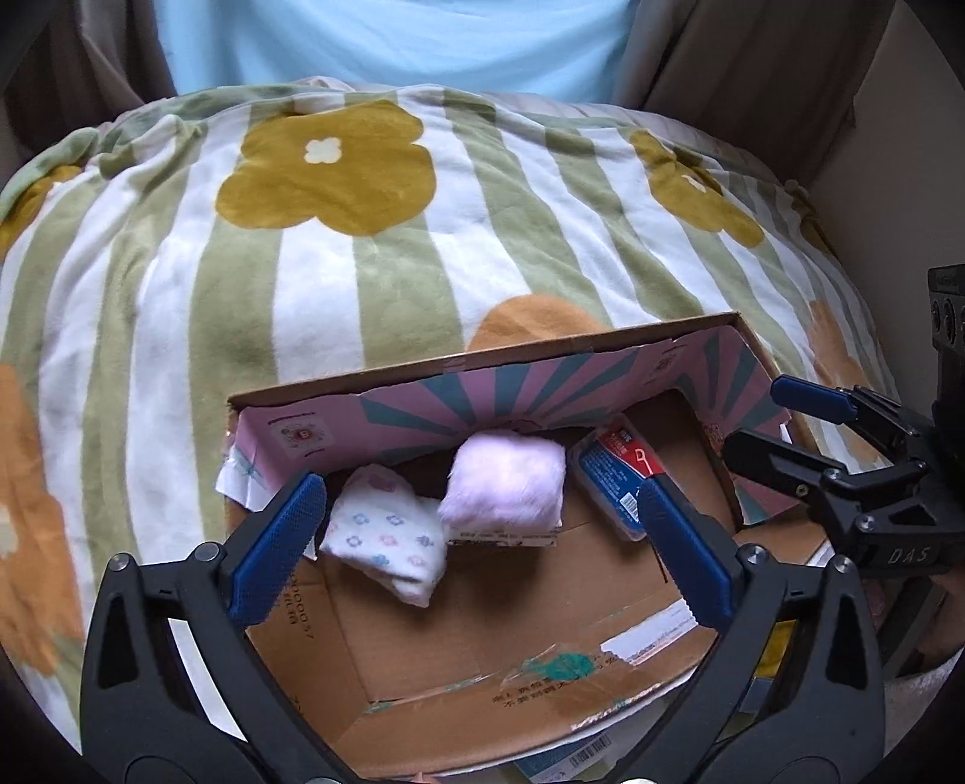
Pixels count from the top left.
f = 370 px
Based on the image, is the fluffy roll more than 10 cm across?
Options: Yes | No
No
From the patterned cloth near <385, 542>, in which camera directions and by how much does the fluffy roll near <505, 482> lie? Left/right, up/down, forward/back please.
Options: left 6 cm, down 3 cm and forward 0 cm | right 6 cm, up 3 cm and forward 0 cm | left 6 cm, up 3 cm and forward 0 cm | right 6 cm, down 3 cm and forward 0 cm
right 6 cm, up 3 cm and forward 0 cm
